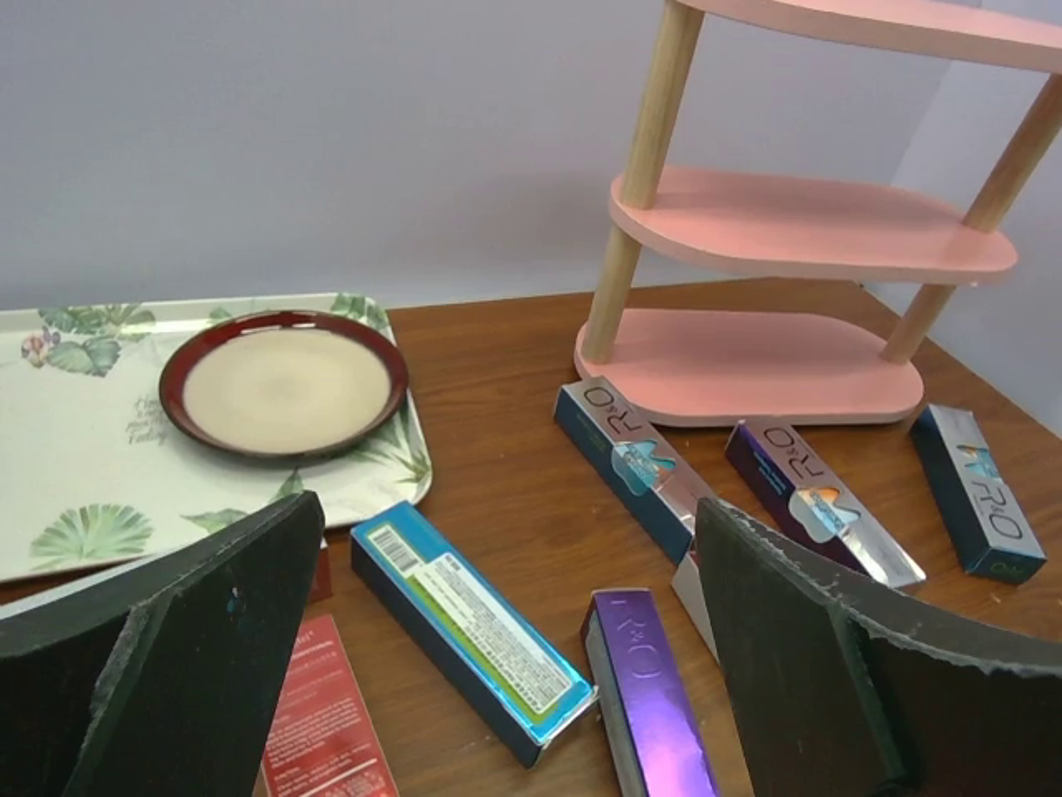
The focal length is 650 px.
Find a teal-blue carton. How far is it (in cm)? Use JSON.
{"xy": [525, 689], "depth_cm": 37.5}
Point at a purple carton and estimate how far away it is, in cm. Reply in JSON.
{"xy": [651, 726], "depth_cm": 36.3}
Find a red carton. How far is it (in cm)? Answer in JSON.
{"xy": [322, 746], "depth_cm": 33.5}
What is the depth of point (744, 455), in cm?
59.1
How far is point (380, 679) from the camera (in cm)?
40.7
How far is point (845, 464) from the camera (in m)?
0.633
